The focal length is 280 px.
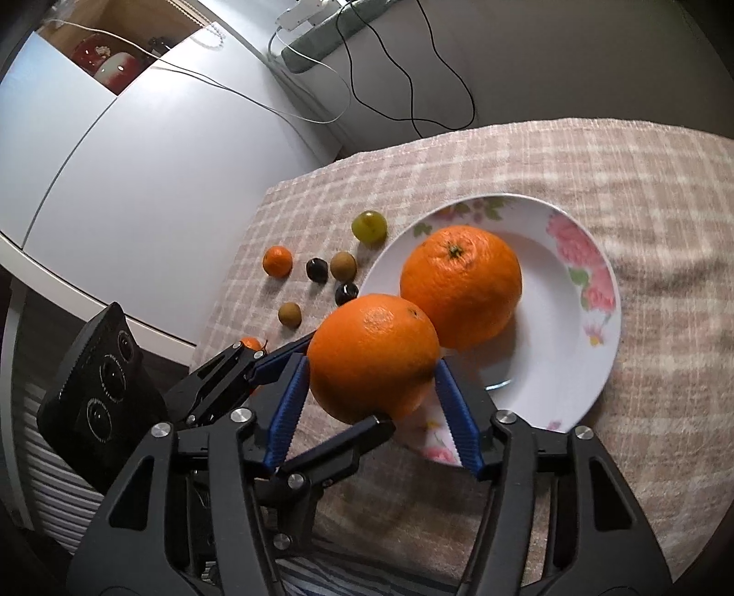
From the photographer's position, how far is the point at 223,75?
0.419 metres

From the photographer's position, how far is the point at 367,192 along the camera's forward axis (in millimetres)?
327

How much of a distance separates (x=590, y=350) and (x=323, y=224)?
0.315 m

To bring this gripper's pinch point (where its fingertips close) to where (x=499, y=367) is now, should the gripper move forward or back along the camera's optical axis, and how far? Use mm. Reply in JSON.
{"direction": "forward", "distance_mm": 31}

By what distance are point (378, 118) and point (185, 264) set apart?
520 millimetres

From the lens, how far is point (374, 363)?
10.9 centimetres

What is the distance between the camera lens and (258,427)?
7.2cm

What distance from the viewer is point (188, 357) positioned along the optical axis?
0.431 meters

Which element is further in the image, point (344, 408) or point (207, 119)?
point (207, 119)

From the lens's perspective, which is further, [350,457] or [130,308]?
[130,308]

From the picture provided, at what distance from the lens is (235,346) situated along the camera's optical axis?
0.180 m

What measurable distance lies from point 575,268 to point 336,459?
0.165m

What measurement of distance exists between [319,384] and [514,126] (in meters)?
0.308

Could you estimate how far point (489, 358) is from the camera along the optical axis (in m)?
0.167

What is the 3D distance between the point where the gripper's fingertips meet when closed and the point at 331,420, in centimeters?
11.7

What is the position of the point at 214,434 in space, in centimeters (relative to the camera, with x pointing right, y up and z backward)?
(-4.4, -4.1, -6.4)

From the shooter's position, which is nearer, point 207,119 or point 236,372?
point 236,372

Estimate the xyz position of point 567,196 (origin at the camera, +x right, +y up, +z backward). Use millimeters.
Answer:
(161, 75, -179)

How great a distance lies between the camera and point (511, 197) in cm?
17.4

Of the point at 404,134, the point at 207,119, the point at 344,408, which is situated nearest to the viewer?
the point at 344,408

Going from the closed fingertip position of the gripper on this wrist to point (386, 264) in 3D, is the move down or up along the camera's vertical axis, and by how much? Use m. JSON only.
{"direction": "up", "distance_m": 0.056}

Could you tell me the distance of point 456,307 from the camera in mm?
143

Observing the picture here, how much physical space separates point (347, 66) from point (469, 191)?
1.492 feet

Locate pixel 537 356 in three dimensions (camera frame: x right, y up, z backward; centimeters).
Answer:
(10.2, -4.1, -14.6)

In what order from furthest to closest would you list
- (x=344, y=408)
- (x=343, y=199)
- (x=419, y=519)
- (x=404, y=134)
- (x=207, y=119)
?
(x=404, y=134), (x=207, y=119), (x=343, y=199), (x=419, y=519), (x=344, y=408)

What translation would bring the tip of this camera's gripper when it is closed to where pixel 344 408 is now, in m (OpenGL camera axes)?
(-0.012, -0.016, 0.013)

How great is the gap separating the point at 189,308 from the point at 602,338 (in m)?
0.558
